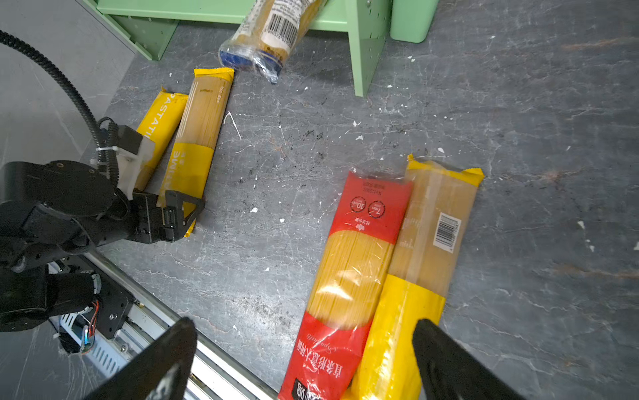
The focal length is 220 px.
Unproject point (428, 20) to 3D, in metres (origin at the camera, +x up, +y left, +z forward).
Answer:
(0.232, -0.167, 0.309)

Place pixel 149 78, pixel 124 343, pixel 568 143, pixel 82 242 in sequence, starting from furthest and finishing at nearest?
1. pixel 149 78
2. pixel 124 343
3. pixel 568 143
4. pixel 82 242

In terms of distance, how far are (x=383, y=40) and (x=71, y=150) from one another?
2.484 ft

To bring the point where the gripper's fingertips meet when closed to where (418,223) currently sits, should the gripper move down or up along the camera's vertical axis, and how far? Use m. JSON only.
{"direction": "up", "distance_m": 0.026}

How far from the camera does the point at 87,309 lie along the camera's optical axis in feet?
1.276

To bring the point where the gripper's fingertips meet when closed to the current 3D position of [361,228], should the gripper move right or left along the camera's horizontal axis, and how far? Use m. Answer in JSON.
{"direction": "right", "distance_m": 0.067}

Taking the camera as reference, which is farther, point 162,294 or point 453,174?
point 162,294

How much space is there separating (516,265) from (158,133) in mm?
587

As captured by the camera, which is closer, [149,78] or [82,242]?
[82,242]

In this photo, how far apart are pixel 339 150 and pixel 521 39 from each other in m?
0.285

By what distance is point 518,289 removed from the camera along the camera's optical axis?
0.252 meters

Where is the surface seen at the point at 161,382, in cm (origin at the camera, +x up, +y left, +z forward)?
(-5.5, 4.7, 7.2)

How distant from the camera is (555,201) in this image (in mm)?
261

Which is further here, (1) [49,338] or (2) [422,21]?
(1) [49,338]

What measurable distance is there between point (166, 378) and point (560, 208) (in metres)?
0.389

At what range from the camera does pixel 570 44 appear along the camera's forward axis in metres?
0.293

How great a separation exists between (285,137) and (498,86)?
0.311 meters

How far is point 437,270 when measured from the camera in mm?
249

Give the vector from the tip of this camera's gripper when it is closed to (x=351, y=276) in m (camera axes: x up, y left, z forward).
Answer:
(-0.036, -0.053, 0.177)

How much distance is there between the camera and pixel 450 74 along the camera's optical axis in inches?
12.85

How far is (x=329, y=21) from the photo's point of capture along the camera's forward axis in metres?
0.248

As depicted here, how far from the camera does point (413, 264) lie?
249mm

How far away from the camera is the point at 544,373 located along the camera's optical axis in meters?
0.231

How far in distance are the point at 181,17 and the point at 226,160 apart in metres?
0.205

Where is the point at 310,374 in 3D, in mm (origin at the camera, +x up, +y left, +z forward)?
(-182, -3, 251)

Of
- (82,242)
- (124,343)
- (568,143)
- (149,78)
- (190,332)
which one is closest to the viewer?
(190,332)

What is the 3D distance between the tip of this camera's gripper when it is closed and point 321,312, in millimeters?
194
